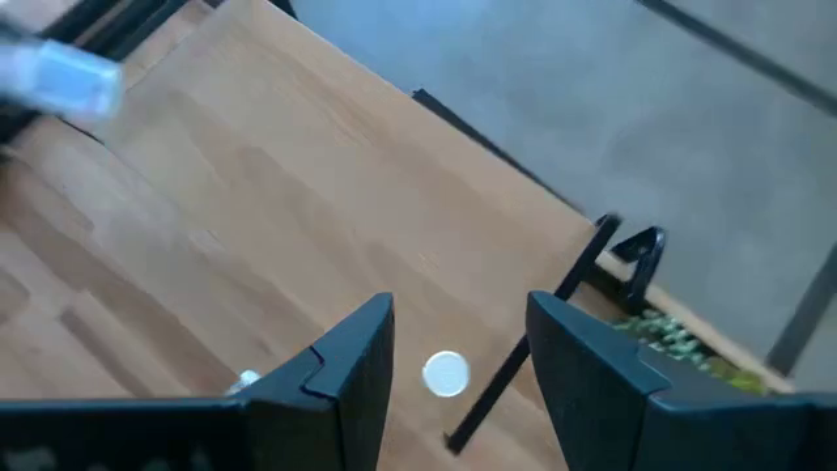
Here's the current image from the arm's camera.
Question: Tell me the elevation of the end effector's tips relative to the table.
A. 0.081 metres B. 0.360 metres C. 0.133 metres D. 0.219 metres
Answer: D

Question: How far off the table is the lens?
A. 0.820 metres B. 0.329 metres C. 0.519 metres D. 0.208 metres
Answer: B

